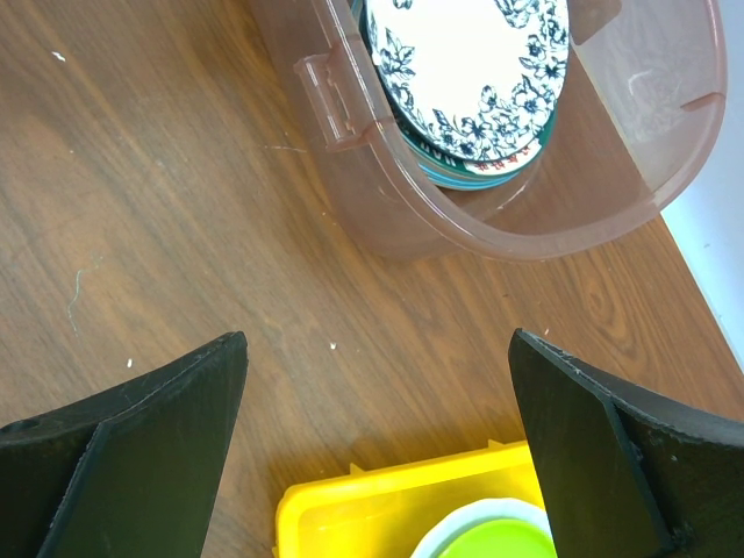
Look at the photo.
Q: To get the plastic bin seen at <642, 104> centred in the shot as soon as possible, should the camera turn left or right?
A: Right
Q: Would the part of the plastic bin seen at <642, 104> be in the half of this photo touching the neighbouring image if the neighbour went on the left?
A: No
